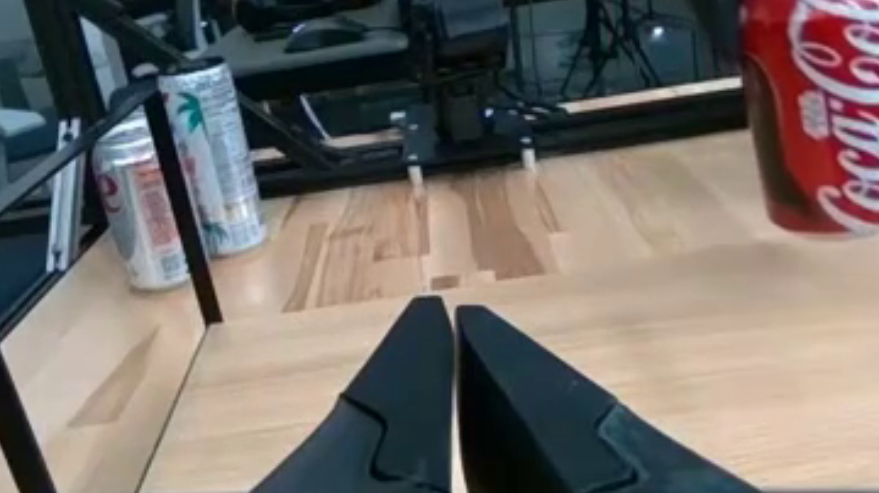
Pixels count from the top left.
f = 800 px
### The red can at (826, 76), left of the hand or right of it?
right

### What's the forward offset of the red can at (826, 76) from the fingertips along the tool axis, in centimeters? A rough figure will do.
25 centimeters

